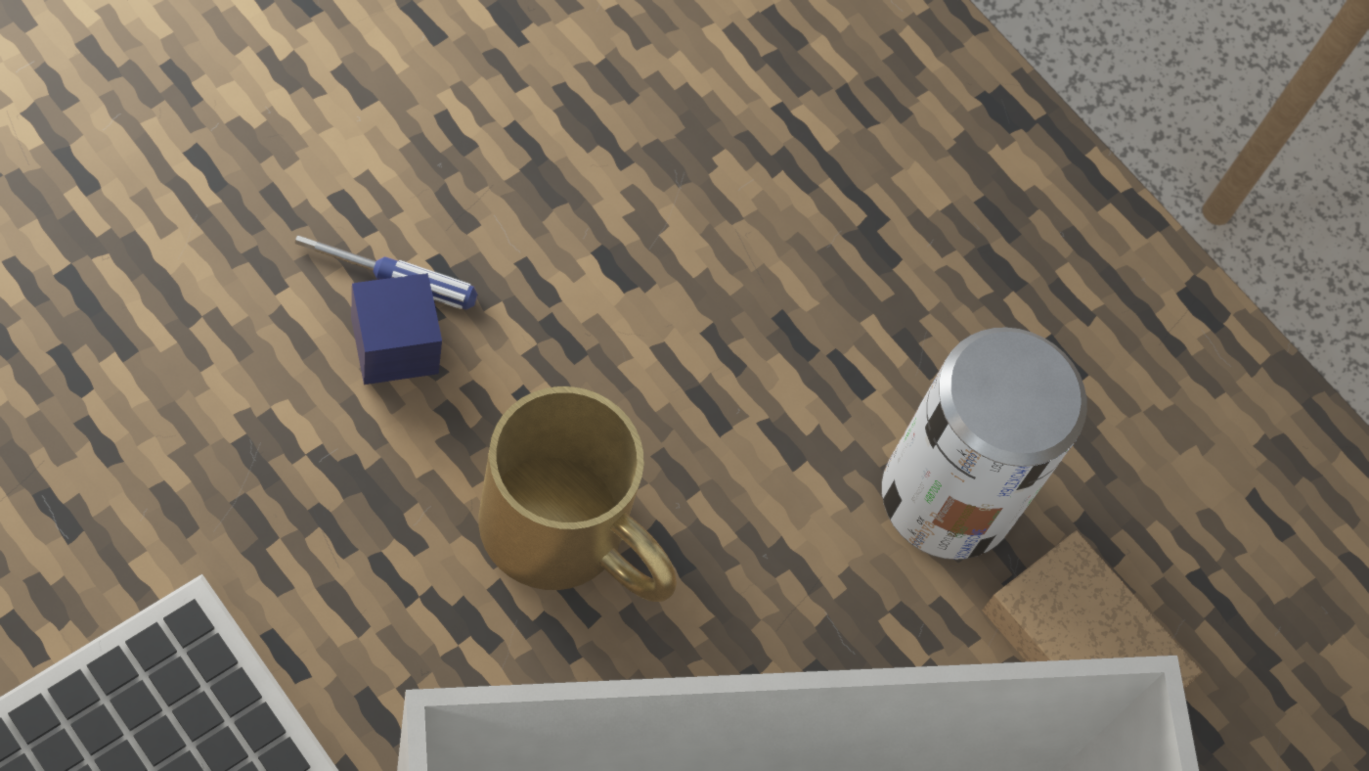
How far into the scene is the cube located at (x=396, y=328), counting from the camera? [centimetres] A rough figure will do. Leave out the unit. 105
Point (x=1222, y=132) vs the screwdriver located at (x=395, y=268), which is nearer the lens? screwdriver located at (x=395, y=268)
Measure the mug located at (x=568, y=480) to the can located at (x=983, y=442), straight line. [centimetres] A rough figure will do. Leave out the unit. 21
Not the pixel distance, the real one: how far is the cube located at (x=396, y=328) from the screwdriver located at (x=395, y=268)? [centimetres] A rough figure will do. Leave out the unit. 5
